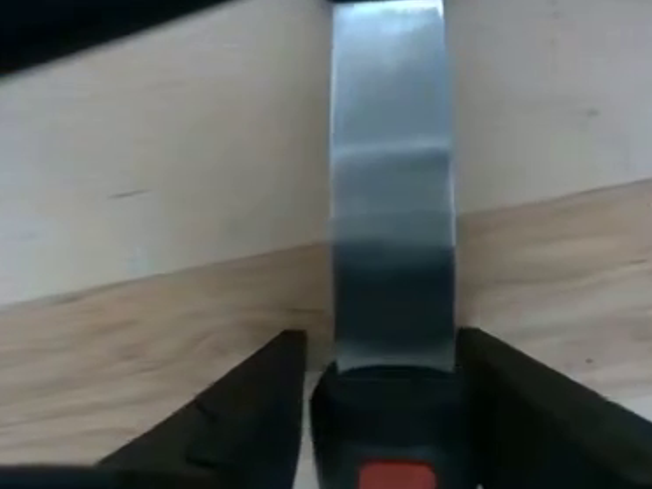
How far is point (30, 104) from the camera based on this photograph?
8.4 cm

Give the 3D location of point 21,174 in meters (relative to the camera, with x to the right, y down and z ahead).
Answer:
(-0.047, -0.011, 0.088)

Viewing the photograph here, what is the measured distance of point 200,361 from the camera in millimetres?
100

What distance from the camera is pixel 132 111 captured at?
85mm

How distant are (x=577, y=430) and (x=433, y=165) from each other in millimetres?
38

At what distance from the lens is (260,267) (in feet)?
0.309

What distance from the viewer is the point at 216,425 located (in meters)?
0.067

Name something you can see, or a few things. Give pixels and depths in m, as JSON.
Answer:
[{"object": "black turner", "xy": [389, 342], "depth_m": 0.082}]

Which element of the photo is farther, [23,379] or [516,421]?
[23,379]

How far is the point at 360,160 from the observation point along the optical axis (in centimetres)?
7.9

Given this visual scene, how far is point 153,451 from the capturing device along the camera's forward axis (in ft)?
0.200

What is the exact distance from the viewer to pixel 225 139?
0.284 ft

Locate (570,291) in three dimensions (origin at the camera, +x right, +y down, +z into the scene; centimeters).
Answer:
(4.2, 0.8, 9.7)

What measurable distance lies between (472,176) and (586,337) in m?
0.038

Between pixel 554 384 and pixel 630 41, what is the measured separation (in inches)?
2.03

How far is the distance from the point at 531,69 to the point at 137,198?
0.063m

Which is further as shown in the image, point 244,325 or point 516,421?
point 244,325
